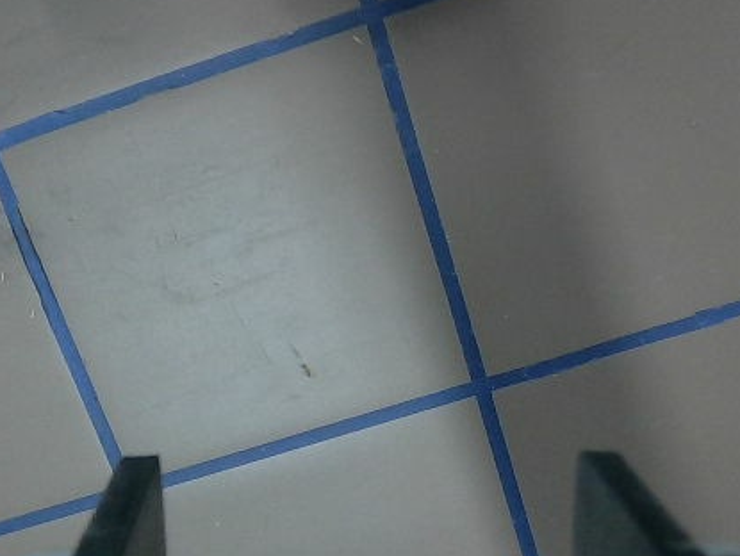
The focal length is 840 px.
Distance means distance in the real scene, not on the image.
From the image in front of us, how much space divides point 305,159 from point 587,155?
0.165 m

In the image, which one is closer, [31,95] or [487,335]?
[31,95]

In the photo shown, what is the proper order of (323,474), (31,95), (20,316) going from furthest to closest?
(323,474) > (20,316) > (31,95)

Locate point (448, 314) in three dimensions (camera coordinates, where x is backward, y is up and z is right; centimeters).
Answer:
(-51.9, -2.2, 4.8)

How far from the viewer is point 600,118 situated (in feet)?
1.616

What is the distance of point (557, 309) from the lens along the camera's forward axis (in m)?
0.522

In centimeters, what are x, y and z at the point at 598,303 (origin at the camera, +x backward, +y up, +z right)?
(-52.2, -1.6, 13.9)

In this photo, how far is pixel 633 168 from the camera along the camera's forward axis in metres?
0.501

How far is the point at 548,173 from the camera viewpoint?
1.638 ft

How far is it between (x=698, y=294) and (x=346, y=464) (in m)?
0.242

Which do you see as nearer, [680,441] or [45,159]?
[45,159]

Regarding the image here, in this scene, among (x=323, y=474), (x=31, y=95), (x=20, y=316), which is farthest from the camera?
(x=323, y=474)

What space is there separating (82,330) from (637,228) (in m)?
0.344

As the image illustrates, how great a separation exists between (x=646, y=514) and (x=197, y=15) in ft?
1.352

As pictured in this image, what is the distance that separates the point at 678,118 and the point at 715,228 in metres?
0.071

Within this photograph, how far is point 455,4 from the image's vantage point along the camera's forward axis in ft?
1.547

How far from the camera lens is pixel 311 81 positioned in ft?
1.569

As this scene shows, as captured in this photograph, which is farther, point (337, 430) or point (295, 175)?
point (337, 430)

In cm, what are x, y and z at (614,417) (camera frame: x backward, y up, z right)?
(-54.2, -8.9, 15.4)

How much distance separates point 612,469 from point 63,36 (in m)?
0.426

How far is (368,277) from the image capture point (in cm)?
51.0

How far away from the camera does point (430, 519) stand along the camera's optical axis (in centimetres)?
55.5

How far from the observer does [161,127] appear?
480 millimetres
